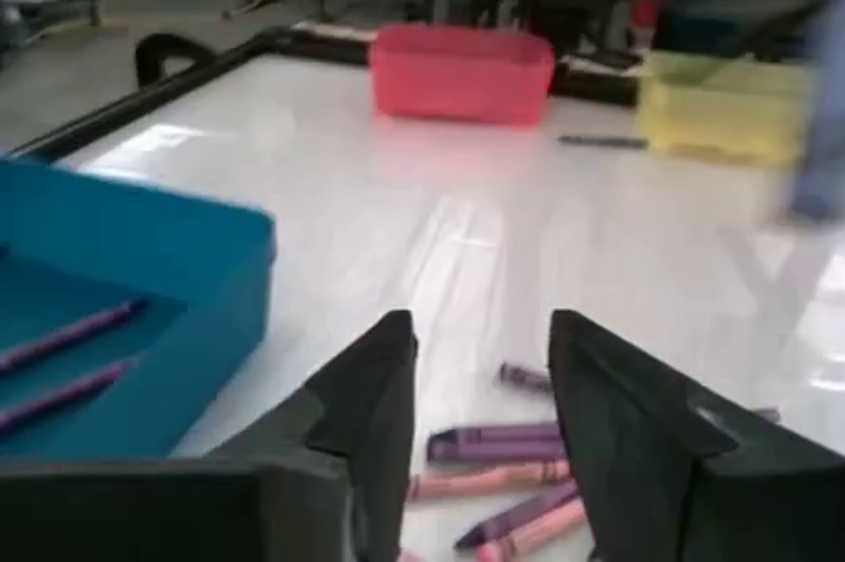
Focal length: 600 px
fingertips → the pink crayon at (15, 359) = 286 millimetres
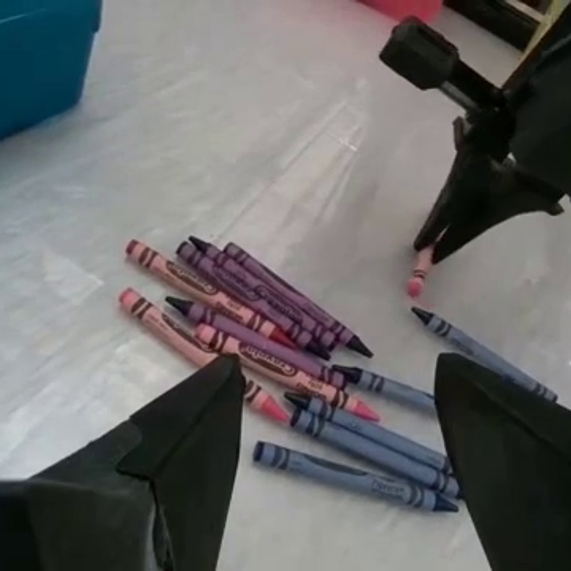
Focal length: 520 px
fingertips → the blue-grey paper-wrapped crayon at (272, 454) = 105 millimetres
